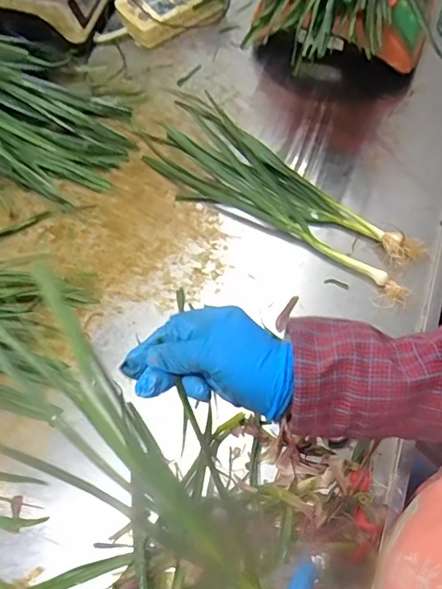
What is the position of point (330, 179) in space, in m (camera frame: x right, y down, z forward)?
(0.192, -0.166, 0.826)

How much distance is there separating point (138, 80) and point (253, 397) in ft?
2.52

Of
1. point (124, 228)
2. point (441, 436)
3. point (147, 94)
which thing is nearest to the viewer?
point (441, 436)

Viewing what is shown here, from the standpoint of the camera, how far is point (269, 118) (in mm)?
913

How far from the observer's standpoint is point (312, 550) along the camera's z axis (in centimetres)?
47.2

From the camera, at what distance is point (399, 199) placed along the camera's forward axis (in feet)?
2.57

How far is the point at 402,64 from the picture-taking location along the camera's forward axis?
2.884 feet

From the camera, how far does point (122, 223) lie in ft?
2.70

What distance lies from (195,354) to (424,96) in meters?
0.74

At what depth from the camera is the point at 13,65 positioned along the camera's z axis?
940 mm

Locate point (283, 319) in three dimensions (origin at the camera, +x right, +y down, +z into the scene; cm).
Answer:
(9.7, 5.0, 67.9)

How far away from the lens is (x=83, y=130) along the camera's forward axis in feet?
2.99

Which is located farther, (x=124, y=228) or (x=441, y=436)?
(x=124, y=228)

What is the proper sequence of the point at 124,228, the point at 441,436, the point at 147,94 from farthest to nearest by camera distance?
the point at 147,94, the point at 124,228, the point at 441,436

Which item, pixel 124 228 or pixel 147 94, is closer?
pixel 124 228

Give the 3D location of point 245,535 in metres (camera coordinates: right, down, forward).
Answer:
(0.029, 0.291, 0.496)

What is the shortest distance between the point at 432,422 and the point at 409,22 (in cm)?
76.8

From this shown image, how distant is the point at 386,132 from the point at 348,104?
0.13 meters

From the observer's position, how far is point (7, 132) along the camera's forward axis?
0.89 meters

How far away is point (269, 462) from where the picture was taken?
56.6 cm

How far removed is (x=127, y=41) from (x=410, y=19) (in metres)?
0.50

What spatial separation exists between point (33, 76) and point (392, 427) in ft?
2.73
